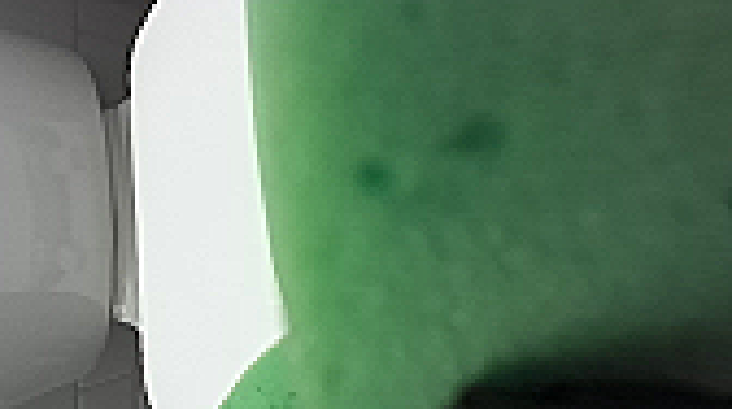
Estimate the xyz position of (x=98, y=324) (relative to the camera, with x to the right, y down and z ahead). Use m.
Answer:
(-0.199, 0.090, 0.292)

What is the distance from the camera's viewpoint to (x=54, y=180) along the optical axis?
27.5 centimetres

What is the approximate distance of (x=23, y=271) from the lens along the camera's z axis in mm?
261

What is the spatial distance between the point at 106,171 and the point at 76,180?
0.021 metres

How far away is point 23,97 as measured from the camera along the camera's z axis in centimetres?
26.2

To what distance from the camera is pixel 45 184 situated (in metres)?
0.271

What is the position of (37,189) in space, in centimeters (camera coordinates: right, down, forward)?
(-22.5, -1.3, 26.7)

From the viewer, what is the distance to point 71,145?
281 millimetres

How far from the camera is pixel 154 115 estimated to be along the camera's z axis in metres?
0.220

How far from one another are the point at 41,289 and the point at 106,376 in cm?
39.8

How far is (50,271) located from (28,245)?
2.3 centimetres

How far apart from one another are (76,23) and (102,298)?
51.3cm

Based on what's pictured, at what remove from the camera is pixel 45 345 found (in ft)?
0.891

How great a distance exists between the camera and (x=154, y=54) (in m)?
0.217

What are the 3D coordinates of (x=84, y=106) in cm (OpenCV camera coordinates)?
(-20.8, -7.8, 29.1)

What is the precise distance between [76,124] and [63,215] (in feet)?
0.226

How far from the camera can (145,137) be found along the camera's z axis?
229mm

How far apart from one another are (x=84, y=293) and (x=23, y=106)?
140mm
